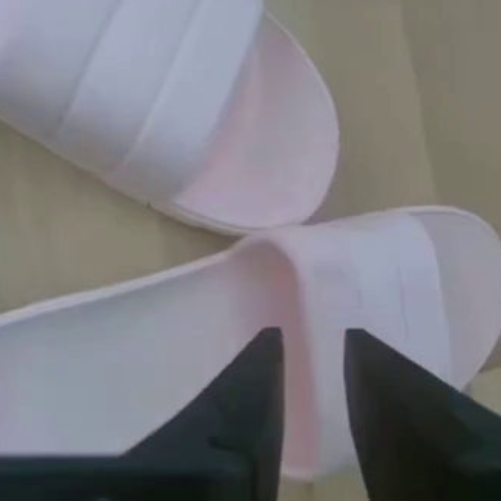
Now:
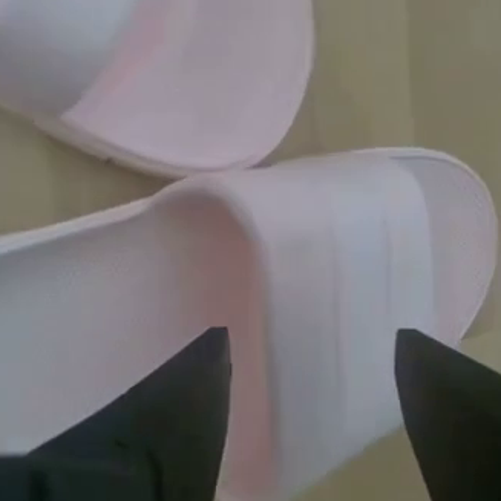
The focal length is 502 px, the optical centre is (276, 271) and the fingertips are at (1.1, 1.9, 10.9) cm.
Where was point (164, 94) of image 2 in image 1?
[239, 178]
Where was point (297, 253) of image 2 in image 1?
[329, 285]
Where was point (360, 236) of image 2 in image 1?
[379, 273]
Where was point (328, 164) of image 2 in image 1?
[356, 217]
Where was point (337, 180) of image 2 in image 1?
[362, 227]
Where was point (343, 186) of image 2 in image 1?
[366, 231]
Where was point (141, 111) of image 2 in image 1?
[223, 191]
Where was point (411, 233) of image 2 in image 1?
[421, 271]
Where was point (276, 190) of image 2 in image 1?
[315, 241]
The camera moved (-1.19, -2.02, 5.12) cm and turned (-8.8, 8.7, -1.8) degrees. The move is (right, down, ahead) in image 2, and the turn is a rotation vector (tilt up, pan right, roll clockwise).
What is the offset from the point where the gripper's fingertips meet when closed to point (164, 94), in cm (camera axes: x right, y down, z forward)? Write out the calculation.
In image 1: (239, 178)
Lens distortion: small
Corrected for the turn = (239, 178) rotated by (8.8, -8.7, 1.8) degrees = (162, 89)
Parallax in y = 89 − 94 = -5 px, too small to triangulate
Depth ≈ 15.1 cm
Right of the camera = (x − centre x) × depth ÷ focal length = (164 − 276) × 15.1 ÷ 502 = -3.4 cm
Down from the camera = (y − centre y) × depth ÷ focal length = (94 − 271) × 15.1 ÷ 502 = -5.3 cm
From the fingertips = (right, down, depth) − fingertips = (-3.4, -5.3, 15.1) − (1.1, 1.9, 10.9) = (-4.5, -7.2, 4.2) cm
If I closed now, would that point be between the fingertips? no
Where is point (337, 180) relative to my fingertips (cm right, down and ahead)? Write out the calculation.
In image 1: (362, 227)
Lens distortion: small
Corrected for the turn = (362, 227) rotated by (8.8, -8.7, 1.8) degrees = (289, 150)
Parallax in x = 289 − 337 = -48 px
Pixels from centre = 289 − 276 = 13 px
Depth = (focal length × move right − pixels from centre × move ahead) ÷ parallax = (502 × (-1.19) − 13 × 5.12) ÷ (-48) = (-597.38 − 66.56) ÷ (-48) = -663.94 ÷ (-48) = 13.8 cm
Right of the camera = (x − centre x) × depth ÷ focal length = (337 − 276) × 13.8 ÷ 502 = 1.7 cm
Down from the camera = (y − centre y) × depth ÷ focal length = (180 − 271) × 13.8 ÷ 502 = -2.5 cm
From the fingertips = (right, down, depth) − fingertips = (1.7, -2.5, 13.8) − (1.1, 1.9, 10.9) = (0.6, -4.4, 2.9) cm
If I closed now, would that point be between the fingertips? no
